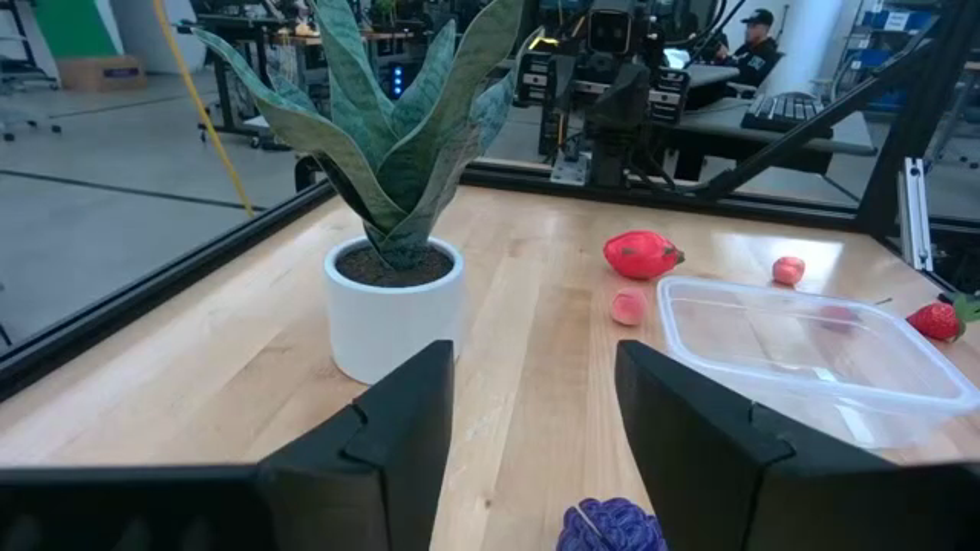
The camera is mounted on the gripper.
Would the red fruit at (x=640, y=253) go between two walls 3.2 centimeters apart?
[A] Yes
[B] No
B
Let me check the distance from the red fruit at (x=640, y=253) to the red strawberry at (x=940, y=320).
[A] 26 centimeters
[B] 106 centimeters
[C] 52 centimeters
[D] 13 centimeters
A
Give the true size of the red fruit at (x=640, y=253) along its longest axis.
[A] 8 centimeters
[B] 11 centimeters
A
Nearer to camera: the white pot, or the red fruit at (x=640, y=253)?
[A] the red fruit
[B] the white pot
B
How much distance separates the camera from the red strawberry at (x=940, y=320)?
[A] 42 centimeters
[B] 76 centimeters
A
